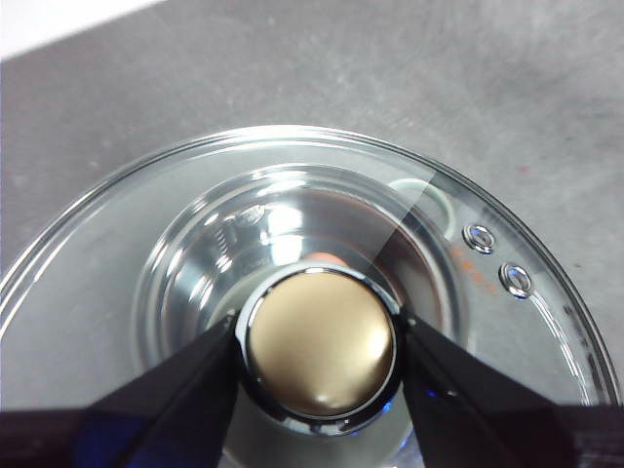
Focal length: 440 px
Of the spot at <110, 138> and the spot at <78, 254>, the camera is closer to the spot at <78, 254>.
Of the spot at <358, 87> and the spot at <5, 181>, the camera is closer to the spot at <5, 181>.
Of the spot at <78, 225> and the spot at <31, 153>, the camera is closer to the spot at <78, 225>.
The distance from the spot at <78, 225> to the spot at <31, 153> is 45.1 cm.
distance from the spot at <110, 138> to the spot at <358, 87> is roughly 32.9 cm
